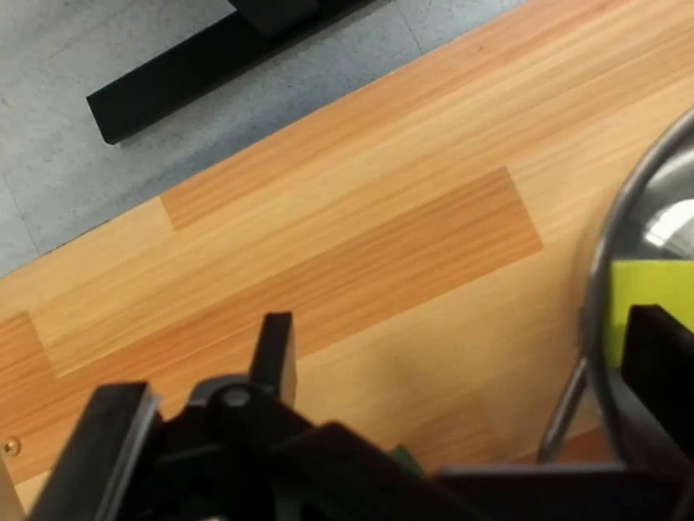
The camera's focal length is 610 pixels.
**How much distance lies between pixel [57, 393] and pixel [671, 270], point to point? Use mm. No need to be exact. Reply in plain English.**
Close to 227 mm.

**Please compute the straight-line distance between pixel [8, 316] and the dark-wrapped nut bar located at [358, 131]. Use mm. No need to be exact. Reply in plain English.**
I can't find the dark-wrapped nut bar in this picture.

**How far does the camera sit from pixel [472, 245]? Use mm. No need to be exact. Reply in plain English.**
About 214 mm.

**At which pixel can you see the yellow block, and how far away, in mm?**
[676, 291], 166 mm

